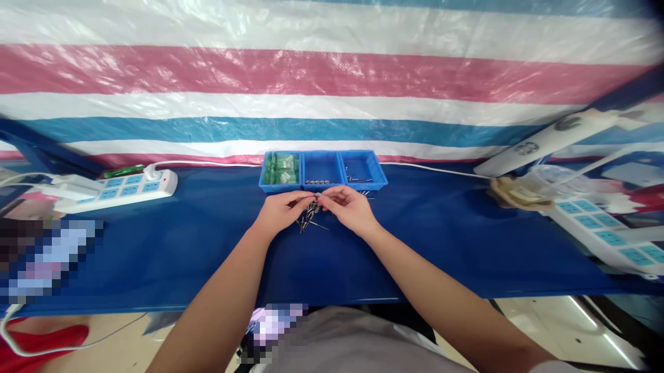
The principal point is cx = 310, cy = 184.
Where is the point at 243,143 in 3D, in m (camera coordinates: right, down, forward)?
(-0.166, -0.136, 0.406)

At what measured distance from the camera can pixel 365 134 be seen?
0.400m

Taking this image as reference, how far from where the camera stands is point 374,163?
0.427 metres

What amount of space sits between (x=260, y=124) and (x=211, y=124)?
0.336 ft

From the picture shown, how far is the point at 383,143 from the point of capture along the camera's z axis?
43.2 centimetres

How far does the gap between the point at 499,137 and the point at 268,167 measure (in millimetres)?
564

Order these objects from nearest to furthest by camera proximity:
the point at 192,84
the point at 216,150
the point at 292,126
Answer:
the point at 192,84
the point at 292,126
the point at 216,150

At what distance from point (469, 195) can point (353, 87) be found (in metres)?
0.498

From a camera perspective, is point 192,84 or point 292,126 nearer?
point 192,84

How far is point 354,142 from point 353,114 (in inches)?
3.92

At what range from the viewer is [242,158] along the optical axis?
0.464 metres

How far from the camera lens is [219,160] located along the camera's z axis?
0.451 metres

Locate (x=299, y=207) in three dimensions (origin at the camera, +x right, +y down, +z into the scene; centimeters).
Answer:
(-2.1, 5.8, 31.3)

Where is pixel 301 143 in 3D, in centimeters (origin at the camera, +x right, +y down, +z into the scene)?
(-2.3, -14.1, 42.3)

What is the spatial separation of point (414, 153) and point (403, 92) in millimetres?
225

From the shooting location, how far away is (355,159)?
47.5 centimetres

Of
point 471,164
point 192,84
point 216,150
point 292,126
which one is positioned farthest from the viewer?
point 471,164

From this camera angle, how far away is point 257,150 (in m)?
0.435

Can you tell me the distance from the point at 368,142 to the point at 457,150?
0.760 feet

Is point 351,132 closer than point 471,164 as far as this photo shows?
Yes

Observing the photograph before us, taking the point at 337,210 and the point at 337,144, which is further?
the point at 337,144

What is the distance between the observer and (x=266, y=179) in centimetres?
39.3

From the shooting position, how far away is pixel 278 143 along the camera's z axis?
1.370ft
